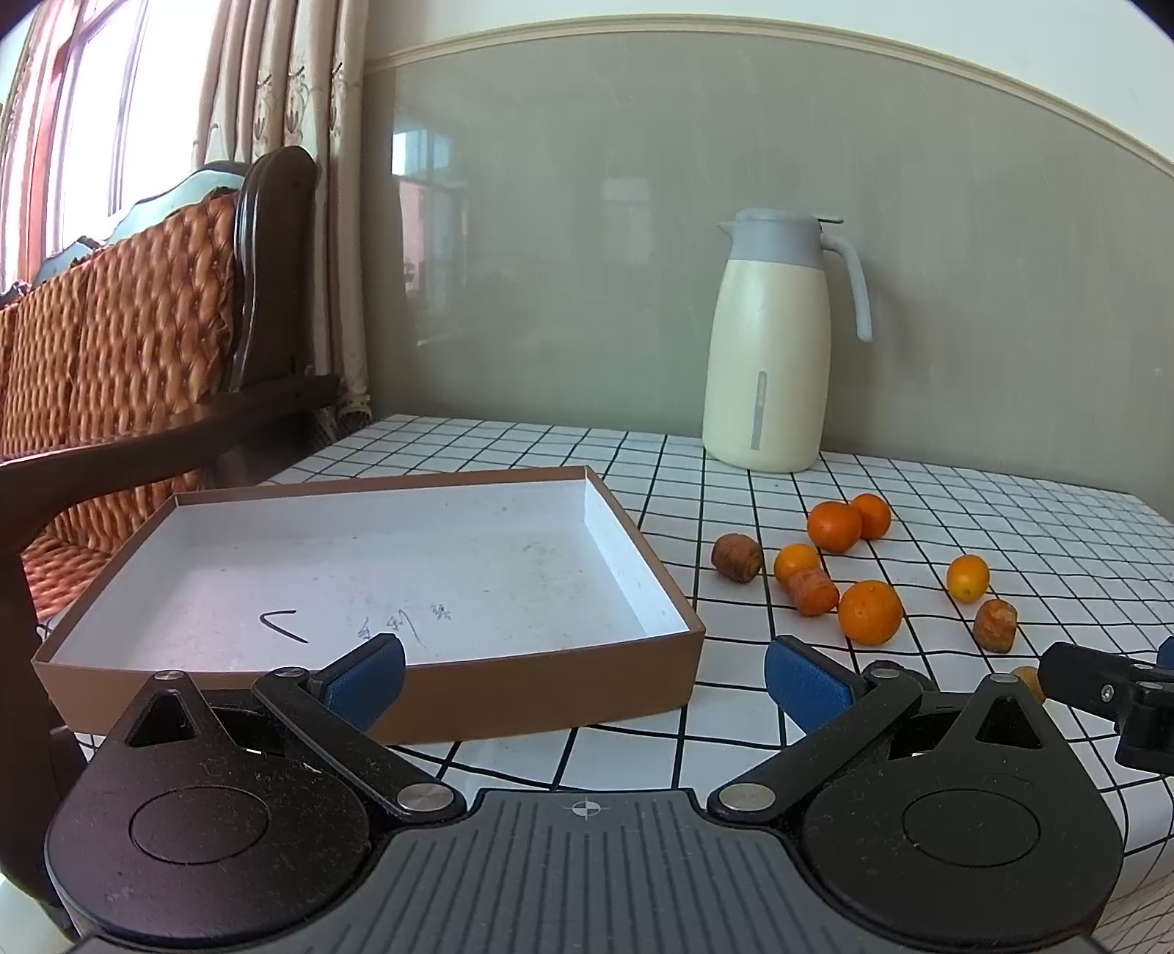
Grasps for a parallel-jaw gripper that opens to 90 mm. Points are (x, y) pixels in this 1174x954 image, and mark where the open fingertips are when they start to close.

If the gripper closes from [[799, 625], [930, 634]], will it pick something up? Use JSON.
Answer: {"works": true}

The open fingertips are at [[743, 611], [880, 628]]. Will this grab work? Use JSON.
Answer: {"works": false, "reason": "finger_hits_object"}

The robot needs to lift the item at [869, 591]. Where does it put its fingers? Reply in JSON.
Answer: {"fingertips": [[823, 639], [905, 615]]}

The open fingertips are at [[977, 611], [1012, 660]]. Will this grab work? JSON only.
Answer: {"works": true}

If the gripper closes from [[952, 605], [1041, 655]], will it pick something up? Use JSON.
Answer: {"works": true}

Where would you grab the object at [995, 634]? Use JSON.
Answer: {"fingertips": [[959, 618], [1027, 650]]}

